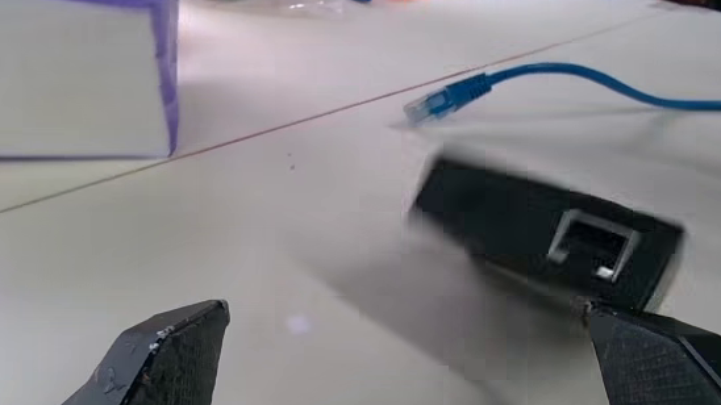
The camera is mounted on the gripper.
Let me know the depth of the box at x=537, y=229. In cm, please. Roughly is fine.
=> ~11 centimetres.
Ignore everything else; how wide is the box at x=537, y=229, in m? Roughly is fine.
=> ~0.02 metres.
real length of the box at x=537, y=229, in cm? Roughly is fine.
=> ~5 centimetres.
